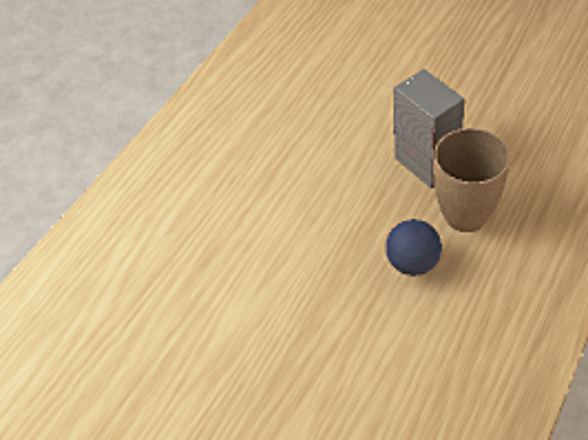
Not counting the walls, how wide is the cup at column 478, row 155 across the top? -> 0.082m
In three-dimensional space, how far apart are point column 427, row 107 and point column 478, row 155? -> 0.089m
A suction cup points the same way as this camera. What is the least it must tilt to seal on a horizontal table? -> 39°
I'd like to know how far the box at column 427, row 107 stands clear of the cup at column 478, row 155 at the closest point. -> 0.018m
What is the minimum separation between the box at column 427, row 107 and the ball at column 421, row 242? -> 0.088m
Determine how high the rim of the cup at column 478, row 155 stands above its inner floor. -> 0.108m
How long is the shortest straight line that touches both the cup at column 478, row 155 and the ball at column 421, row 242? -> 0.029m
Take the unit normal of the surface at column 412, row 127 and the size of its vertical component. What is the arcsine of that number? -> 0°
